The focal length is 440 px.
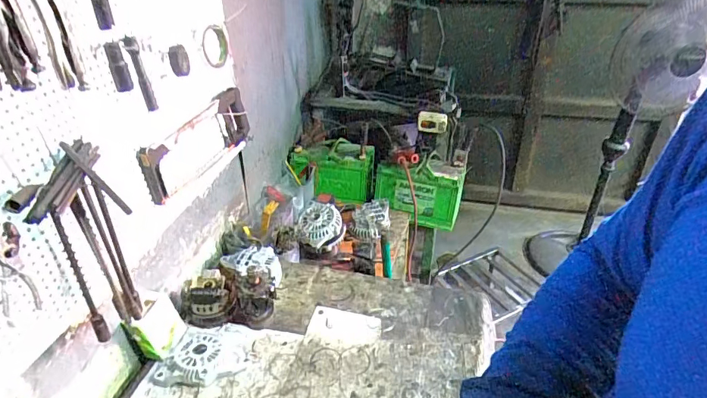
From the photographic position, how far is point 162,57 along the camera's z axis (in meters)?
0.86

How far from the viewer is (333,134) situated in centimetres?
171.3

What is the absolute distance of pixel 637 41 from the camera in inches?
58.58

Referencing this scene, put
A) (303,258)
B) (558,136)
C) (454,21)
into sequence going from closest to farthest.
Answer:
(303,258), (454,21), (558,136)

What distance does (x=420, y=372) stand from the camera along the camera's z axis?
0.93 meters

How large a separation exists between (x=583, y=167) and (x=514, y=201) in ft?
1.31

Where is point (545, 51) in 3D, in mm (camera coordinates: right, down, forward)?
(891, -680, 2029)

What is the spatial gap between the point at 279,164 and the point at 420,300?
2.400 ft

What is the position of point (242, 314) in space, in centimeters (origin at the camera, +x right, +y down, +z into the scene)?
(-26.0, 27.1, 102.9)

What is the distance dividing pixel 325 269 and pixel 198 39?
64.9cm

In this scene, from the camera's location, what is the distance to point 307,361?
944mm

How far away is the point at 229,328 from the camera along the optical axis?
1023 millimetres

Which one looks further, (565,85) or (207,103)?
(565,85)

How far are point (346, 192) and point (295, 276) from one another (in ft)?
1.85

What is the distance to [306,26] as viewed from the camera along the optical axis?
141.4 cm

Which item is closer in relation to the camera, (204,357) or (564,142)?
(204,357)

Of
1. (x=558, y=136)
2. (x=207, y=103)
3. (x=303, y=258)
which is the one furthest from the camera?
(x=558, y=136)

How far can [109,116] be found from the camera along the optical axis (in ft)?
2.53

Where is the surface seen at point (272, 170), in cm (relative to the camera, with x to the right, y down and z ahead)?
(-27.5, -9.5, 148.9)

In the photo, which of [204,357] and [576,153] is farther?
[576,153]

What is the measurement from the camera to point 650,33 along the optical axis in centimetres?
148.7

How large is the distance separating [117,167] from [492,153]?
5.769ft

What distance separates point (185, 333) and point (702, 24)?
1.85 m
